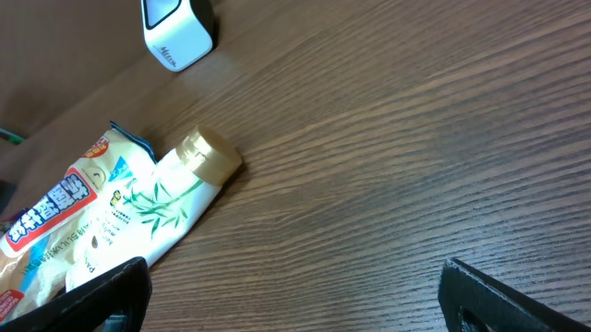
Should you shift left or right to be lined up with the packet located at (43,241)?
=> Left
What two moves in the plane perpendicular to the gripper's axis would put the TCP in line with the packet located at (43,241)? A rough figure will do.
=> Left 10 inches, then down 5 inches
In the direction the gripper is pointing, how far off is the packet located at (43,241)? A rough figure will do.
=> 6 inches
